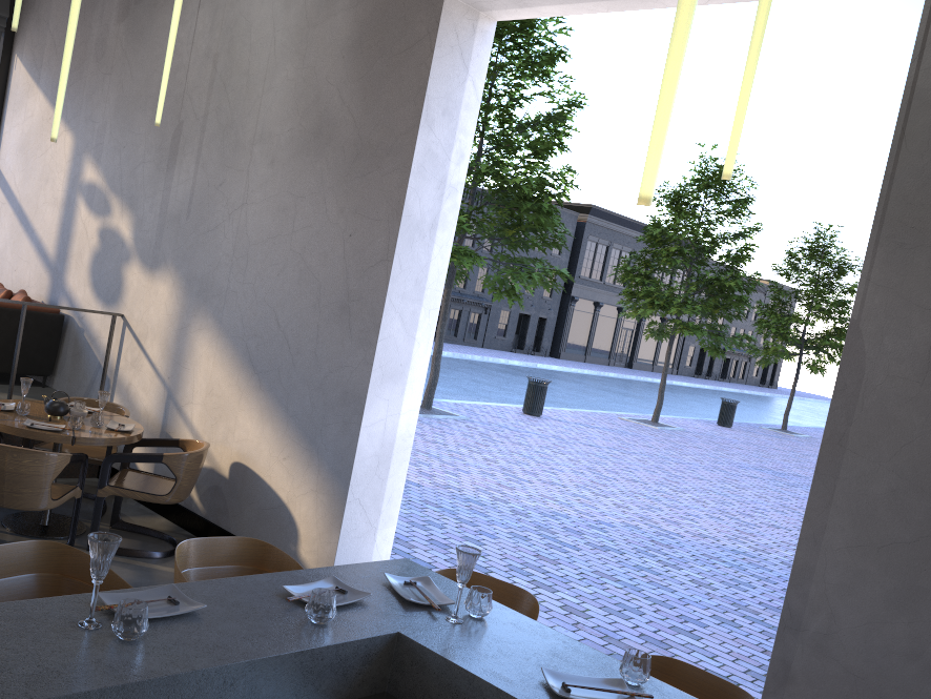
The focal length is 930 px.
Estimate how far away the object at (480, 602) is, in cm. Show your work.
Opposite edges: (478, 585), (478, 619)
True size ~ 10.8 cm
Size in the image = 619 - 585 = 34 px
Distance = focal length * true size / size in the image = 930 * 10.8 / 34 = 295.4 cm
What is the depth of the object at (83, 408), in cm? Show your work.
Opposite edges: (69, 408), (99, 406)
True size ~ 21.9 cm
Size in the image = sqrt((99 - 69)**2 + (408 - 406)**2) = 30 px
Distance = focal length * true size / size in the image = 930 * 21.9 / 30 = 678.9 cm
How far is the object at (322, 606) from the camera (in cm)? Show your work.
Opposite edges: (320, 587), (320, 625)
True size ~ 10.5 cm
Size in the image = 625 - 587 = 38 px
Distance = focal length * true size / size in the image = 930 * 10.5 / 38 = 257.0 cm
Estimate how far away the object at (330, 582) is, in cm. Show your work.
Opposite edges: (283, 586), (368, 595)
True size ~ 25.8 cm
Size in the image = sqrt((368 - 283)**2 + (595 - 586)**2) = 85 px
Distance = focal length * true size / size in the image = 930 * 25.8 / 85 = 282.3 cm
